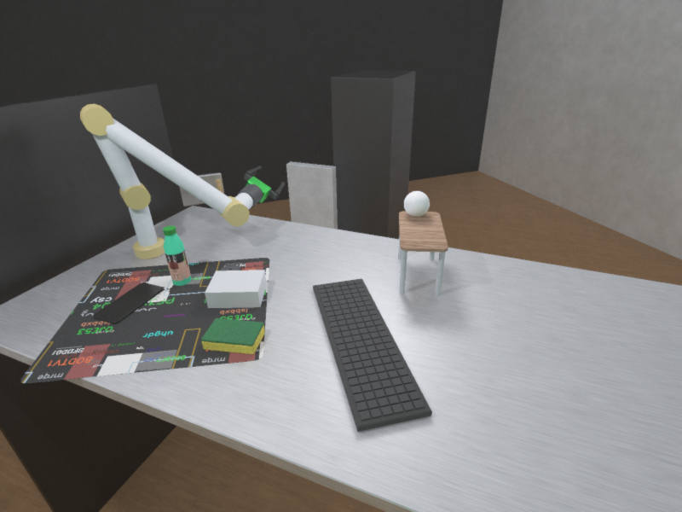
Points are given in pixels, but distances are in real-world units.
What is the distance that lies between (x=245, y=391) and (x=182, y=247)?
1.488ft

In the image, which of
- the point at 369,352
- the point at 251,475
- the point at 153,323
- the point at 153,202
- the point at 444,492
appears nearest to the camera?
the point at 444,492

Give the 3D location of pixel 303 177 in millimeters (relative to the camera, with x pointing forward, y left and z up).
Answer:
(2566, 239, 492)

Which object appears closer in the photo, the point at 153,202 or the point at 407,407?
the point at 407,407

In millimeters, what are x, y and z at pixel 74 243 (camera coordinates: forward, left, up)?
(1213, 794, 37)

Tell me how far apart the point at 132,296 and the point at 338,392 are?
0.598m

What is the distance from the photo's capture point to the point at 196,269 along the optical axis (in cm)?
113.7

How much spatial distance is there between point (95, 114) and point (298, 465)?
922mm

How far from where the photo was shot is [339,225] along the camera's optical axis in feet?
9.297

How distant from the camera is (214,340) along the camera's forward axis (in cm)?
83.0

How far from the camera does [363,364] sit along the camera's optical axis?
779mm

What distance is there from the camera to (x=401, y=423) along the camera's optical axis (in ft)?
2.227

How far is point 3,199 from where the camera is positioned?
3.356ft

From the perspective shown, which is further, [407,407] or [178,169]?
[178,169]

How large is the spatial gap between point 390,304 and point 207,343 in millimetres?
420

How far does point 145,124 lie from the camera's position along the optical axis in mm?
1369

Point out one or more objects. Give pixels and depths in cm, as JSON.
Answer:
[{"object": "phone", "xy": [128, 303], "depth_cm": 98.5}, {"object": "bottle", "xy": [176, 257], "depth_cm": 102.6}, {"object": "keyboard", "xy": [368, 357], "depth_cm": 79.2}, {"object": "box", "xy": [236, 289], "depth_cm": 95.9}]

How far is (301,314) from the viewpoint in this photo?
94.6 cm
